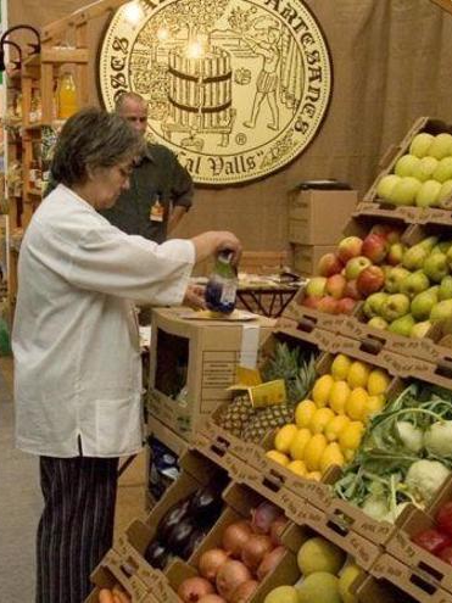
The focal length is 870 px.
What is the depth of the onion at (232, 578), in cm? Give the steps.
Edges: (218, 591), (246, 566)
Physical span ≈ 9.6 cm
Span in the image = √((246 - 218)² + (591 - 566)²) = 38 px
Distance from the camera = focal length × physical span / span in the image = 870 × 9.6 / 38 = 219.8 cm
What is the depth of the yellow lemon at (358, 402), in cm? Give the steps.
Edges: (361, 388), (351, 420)
Physical span ≈ 8.7 cm
Span in the image = √((361 - 351)² + (420 - 388)²) = 34 px
Distance from the camera = focal length × physical span / span in the image = 870 × 8.7 / 34 = 222.6 cm
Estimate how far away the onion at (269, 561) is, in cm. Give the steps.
Edges: (283, 546), (257, 579)
Physical span ≈ 10.3 cm
Span in the image = √((283 - 257)² + (579 - 546)²) = 42 px
Distance from the camera = focal length × physical span / span in the image = 870 × 10.3 / 42 = 213.4 cm
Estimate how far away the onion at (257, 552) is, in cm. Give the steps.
Edges: (267, 536), (243, 561)
Physical span ≈ 8.8 cm
Span in the image = √((267 - 243)² + (561 - 536)²) = 35 px
Distance from the camera = focal length × physical span / span in the image = 870 × 8.8 / 35 = 218.7 cm
